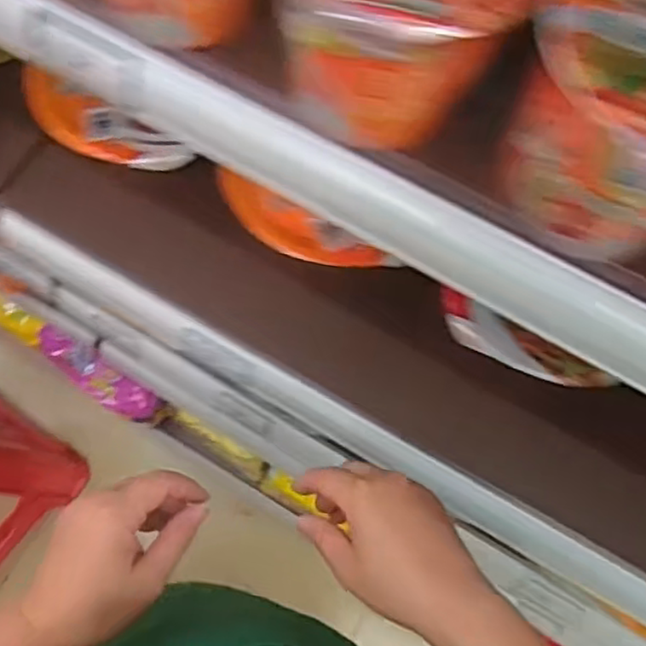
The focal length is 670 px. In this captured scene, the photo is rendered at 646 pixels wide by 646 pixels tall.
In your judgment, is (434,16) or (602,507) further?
(602,507)

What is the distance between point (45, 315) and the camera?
1.056 metres

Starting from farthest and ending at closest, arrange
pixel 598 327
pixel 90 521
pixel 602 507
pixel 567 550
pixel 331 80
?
1. pixel 602 507
2. pixel 567 550
3. pixel 90 521
4. pixel 598 327
5. pixel 331 80

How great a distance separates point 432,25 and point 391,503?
0.853 ft

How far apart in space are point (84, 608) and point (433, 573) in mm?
192

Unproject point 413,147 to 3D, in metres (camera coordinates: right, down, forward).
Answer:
(0.042, -0.083, 0.316)

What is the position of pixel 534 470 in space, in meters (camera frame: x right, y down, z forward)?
(0.223, 0.156, 0.736)

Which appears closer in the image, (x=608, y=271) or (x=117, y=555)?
(x=608, y=271)

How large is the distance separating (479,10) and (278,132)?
0.432 ft

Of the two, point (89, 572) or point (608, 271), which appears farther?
point (89, 572)

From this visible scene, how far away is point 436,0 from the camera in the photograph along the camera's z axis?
0.238 meters

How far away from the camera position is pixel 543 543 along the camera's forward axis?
0.567 meters

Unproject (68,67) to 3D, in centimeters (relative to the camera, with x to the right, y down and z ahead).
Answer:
(-14.4, -14.5, 36.5)

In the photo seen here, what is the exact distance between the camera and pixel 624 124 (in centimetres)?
22.8

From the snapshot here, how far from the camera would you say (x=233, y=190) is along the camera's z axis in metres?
0.517

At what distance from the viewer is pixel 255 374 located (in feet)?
1.890

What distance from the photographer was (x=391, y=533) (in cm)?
38.2

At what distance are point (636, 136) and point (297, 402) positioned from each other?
1.302 ft

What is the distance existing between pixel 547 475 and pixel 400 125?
0.524 metres

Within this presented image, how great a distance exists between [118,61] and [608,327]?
28.6 centimetres

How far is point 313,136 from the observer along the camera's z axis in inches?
13.17

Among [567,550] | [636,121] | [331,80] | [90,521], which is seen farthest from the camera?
[567,550]

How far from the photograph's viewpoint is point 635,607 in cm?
56.3
